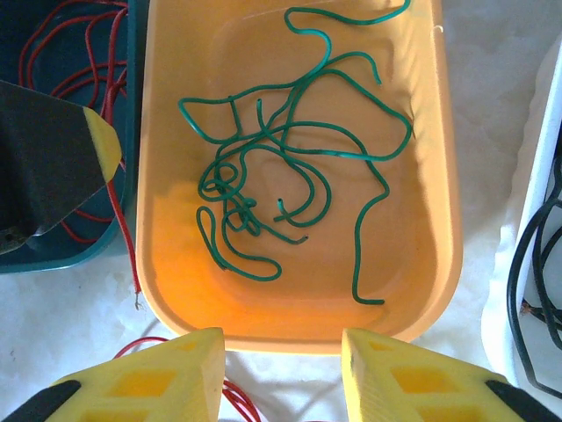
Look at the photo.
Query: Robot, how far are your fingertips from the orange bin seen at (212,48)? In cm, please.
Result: 24.0
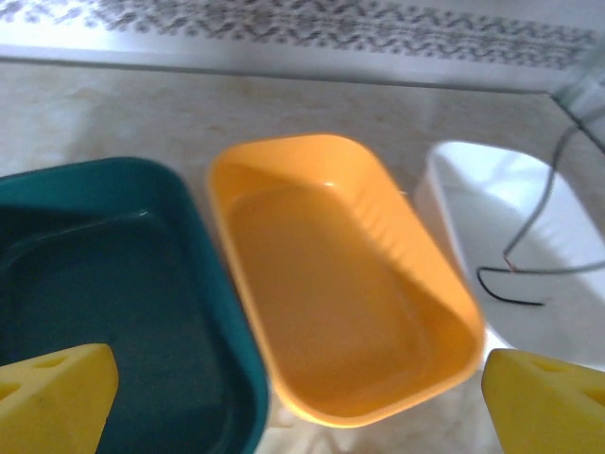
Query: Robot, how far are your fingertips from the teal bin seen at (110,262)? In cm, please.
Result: 26.4
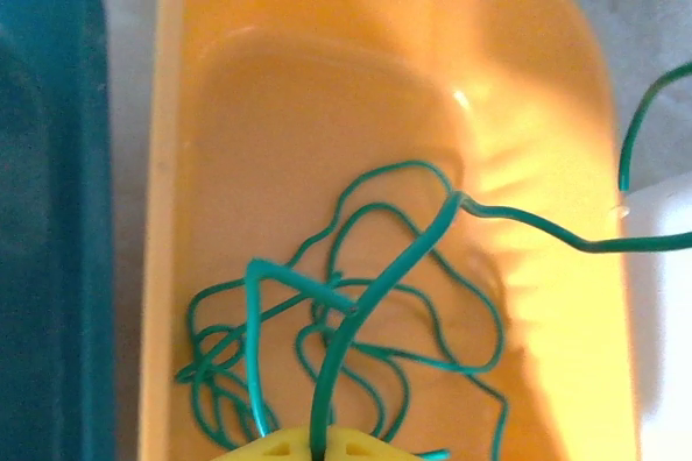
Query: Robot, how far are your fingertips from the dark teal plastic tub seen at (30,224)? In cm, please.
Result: 11.8
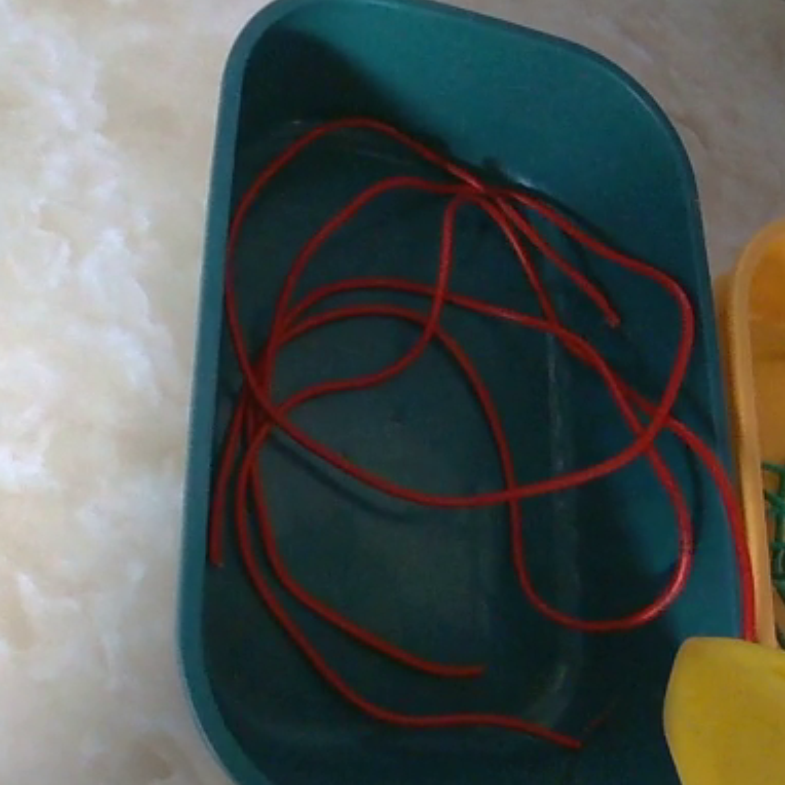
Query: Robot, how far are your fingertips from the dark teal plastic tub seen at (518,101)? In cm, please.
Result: 26.2
